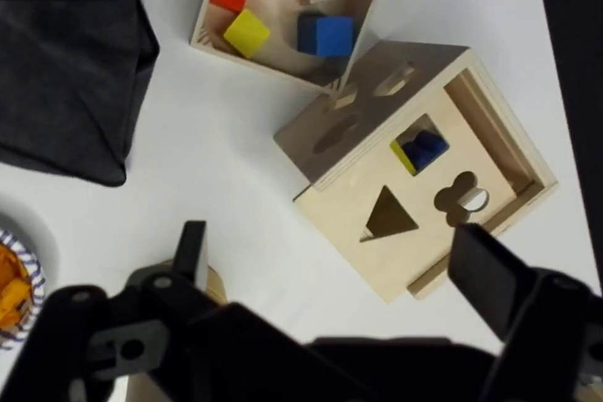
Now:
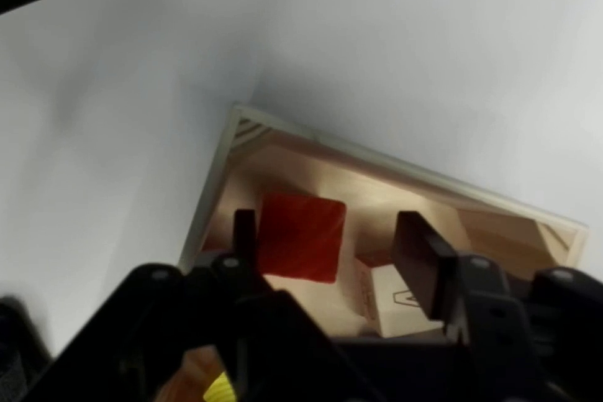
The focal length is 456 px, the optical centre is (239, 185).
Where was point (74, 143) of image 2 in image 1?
out of view
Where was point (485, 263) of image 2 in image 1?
on the gripper
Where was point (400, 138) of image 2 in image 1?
out of view
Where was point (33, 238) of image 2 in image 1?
out of view
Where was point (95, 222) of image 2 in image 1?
out of view
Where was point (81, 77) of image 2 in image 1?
out of view
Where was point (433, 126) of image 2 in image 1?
out of view
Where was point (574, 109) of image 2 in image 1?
out of view
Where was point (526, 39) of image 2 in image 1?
out of view
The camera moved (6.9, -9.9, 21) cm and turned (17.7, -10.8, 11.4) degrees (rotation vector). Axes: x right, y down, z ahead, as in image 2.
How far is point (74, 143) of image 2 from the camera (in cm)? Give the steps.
Match in image 1: out of view, so can't triangulate
Depth by eye ≈ 22.3 cm
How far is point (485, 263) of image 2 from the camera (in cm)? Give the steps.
Match in image 1: it moves with the camera, so can't triangulate
Depth by eye ≈ 12.4 cm
